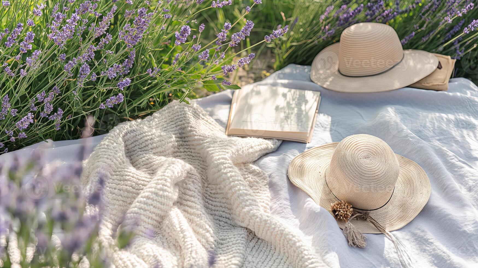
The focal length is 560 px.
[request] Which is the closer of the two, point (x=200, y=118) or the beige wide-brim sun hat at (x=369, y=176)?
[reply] the beige wide-brim sun hat at (x=369, y=176)
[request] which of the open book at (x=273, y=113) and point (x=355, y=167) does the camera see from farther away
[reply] the open book at (x=273, y=113)
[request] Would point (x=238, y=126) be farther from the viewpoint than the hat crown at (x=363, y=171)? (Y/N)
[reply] Y
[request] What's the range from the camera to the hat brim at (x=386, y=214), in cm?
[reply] ~143.4 centimetres
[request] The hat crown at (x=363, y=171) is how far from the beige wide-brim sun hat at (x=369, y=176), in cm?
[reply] ~1.9 centimetres
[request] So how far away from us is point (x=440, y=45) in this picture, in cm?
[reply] ~199.7 centimetres
